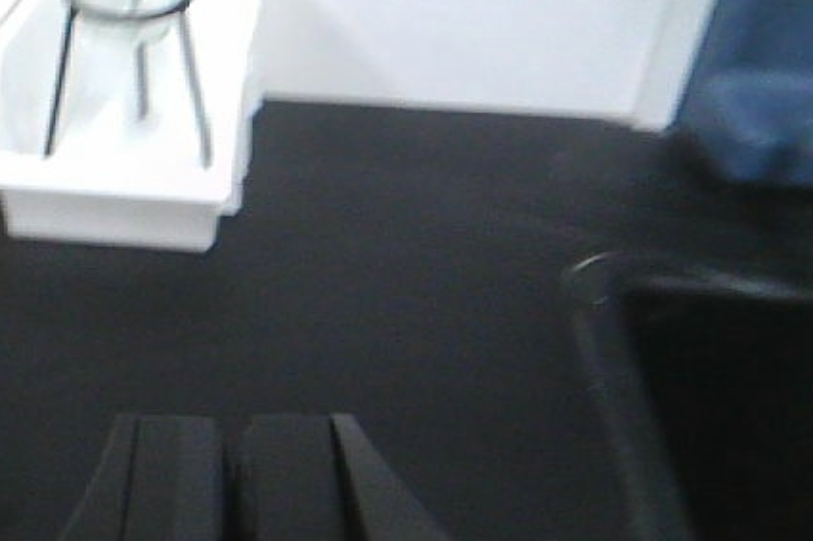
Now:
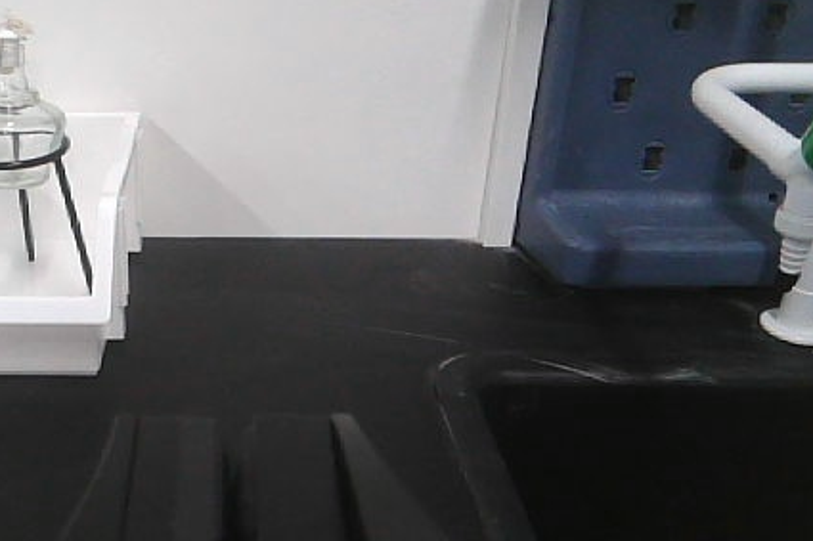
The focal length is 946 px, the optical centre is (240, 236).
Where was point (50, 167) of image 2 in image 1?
[172, 20]
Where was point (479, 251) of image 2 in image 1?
[633, 134]
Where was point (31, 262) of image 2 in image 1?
[146, 117]
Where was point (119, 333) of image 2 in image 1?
[234, 209]
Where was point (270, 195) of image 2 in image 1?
[404, 55]
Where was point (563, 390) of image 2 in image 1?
[714, 304]
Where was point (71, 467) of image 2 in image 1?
[181, 349]
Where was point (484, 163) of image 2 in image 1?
[654, 31]
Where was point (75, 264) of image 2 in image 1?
[192, 126]
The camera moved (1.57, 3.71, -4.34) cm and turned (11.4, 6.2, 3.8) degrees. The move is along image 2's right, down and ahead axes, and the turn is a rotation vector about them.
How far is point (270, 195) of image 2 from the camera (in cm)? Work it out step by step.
In image 1: (404, 55)
Lens distortion: small
With the camera's turn undone = (404, 55) rotated by (-11.4, -6.2, -3.8) degrees = (292, 240)
Parallax in y = 240 - 195 = 45 px
Pixels from centre = 240 - 236 = 4 px
Depth = (focal length * move down - pixels from centre * move ahead) / parallax = (946 * 3.71 - 4 * (-4.34)) / 45 = (3509.66 - (-17.36)) / 45 = 3527.02 / 45 = 78.4 cm
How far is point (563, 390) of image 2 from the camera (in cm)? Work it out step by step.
In image 1: (714, 304)
Lens distortion: small
With the camera's turn undone = (714, 304) rotated by (-11.4, -6.2, -3.8) degrees = (614, 462)
Parallax in y = 462 - 390 = 72 px
Pixels from centre = 462 - 236 = 226 px
Depth = (focal length * move down - pixels from centre * move ahead) / parallax = (946 * 3.71 - 226 * (-4.34)) / 72 = (3509.66 - (-980.84)) / 72 = 4490.5 / 72 = 62.4 cm
